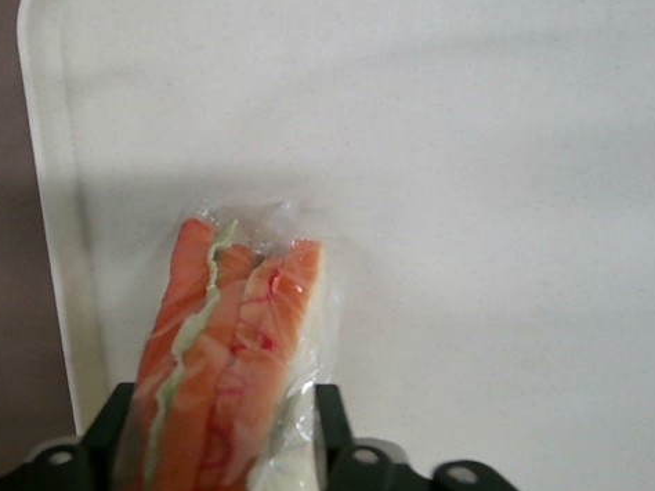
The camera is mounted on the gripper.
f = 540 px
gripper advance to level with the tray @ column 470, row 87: 4.9 cm
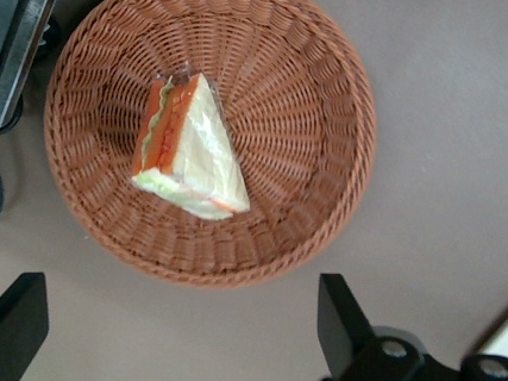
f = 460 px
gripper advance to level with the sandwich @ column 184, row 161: 18.1 cm
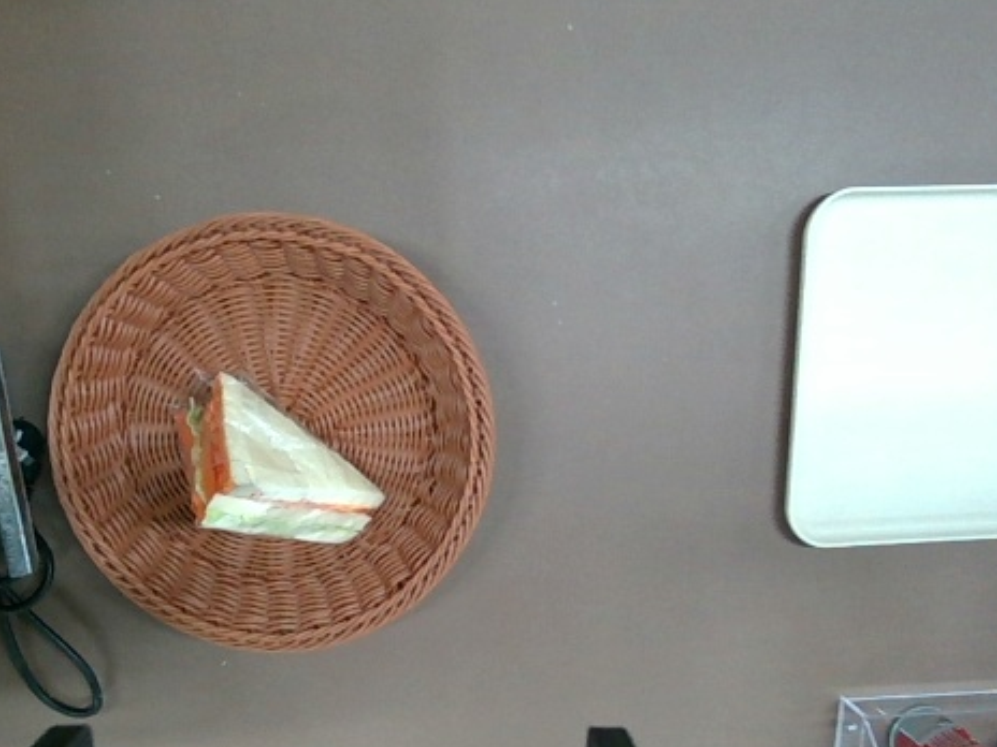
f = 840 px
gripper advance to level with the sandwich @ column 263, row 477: 33.3 cm
